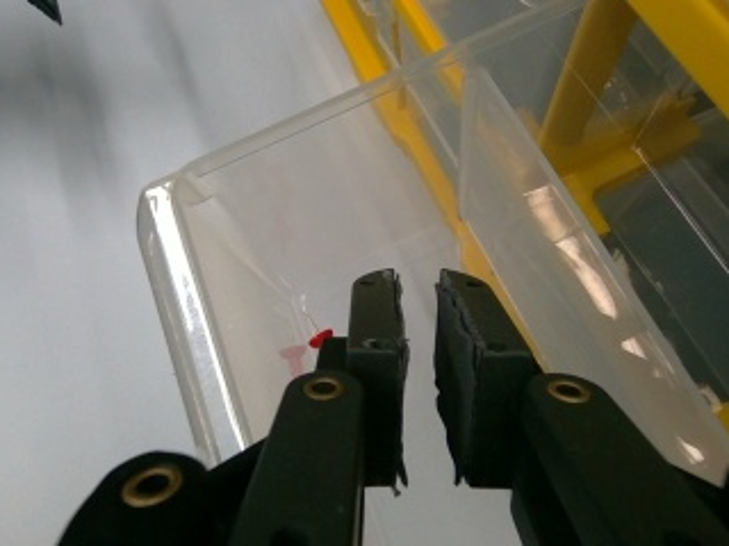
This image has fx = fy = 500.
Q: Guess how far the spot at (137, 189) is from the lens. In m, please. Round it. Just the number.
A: 0.34
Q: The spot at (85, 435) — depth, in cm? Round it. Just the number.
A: 29
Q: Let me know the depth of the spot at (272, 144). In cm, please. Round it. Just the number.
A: 10
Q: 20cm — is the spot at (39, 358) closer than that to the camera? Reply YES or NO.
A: NO
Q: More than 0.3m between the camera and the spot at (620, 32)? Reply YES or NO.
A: NO
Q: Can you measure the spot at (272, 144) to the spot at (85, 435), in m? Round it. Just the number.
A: 0.26
